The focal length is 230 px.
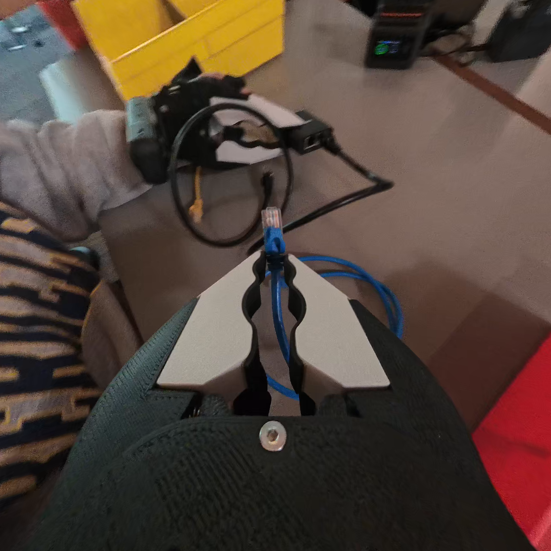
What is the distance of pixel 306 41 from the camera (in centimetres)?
42.1

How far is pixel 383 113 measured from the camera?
347mm

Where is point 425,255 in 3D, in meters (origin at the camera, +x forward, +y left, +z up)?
(0.275, -0.178, 0.024)

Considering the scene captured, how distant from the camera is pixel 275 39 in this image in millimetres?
392

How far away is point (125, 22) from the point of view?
1.362 feet

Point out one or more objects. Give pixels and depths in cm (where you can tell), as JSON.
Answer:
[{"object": "blue ethernet cord", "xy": [278, 313]}, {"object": "switch", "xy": [310, 135], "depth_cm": 25.9}, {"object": "clear plug", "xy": [270, 217]}]

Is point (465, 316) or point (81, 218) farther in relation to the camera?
point (81, 218)

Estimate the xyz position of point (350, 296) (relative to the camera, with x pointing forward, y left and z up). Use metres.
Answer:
(0.274, -0.088, -0.025)

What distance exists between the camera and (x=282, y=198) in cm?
32.8

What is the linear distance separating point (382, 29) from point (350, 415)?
0.494 m

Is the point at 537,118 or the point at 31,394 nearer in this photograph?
the point at 31,394

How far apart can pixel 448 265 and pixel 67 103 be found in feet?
2.402

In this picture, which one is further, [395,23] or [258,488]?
[395,23]

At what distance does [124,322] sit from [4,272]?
0.118 metres

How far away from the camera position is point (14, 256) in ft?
0.772

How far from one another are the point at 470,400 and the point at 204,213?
14.99 inches

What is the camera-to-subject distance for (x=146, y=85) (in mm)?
348

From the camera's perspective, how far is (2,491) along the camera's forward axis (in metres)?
0.175
